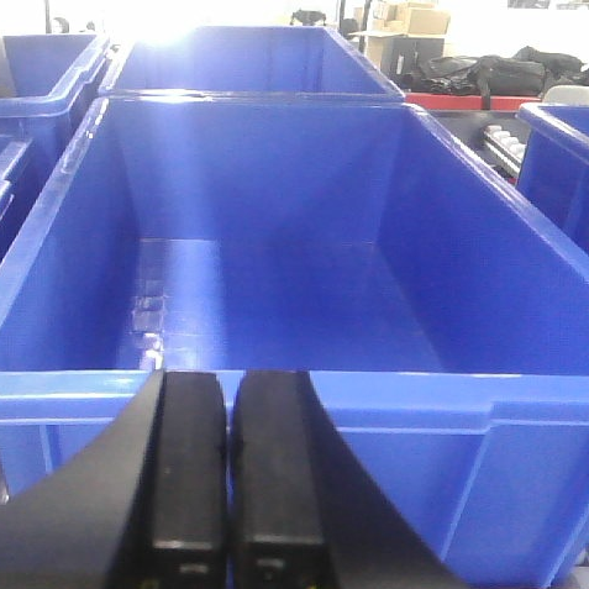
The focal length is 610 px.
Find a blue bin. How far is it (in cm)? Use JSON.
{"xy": [301, 62], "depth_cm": 104.0}
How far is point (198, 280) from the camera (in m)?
0.657
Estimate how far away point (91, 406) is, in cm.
26.0
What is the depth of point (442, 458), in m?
0.289
